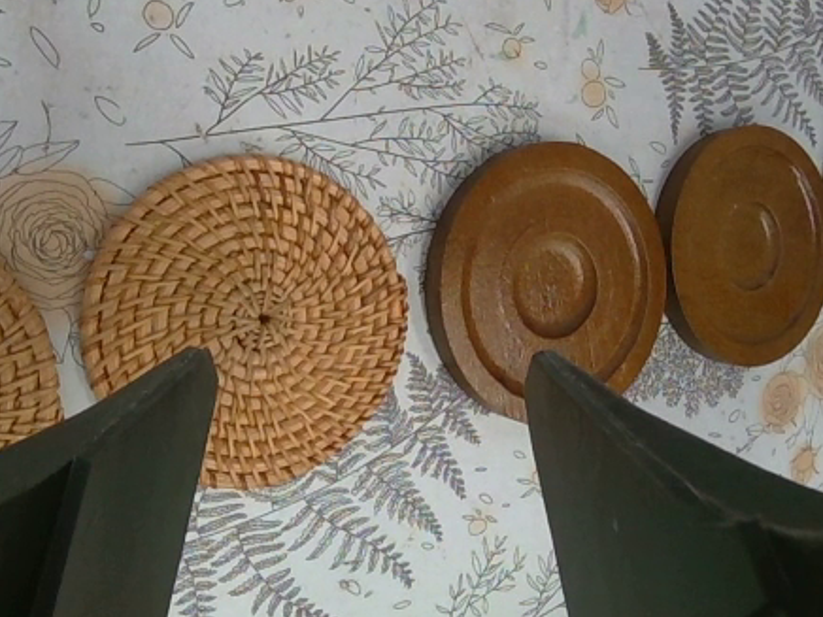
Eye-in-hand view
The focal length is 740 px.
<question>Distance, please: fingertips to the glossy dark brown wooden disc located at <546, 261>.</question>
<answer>Something like 15.2 centimeters.</answer>
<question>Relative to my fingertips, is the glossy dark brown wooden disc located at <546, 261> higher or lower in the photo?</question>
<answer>The glossy dark brown wooden disc located at <546, 261> is higher in the photo.</answer>
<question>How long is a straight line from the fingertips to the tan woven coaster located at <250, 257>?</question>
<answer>Distance is 9.7 centimeters.</answer>
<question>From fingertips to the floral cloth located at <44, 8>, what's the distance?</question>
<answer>14.8 centimeters away.</answer>
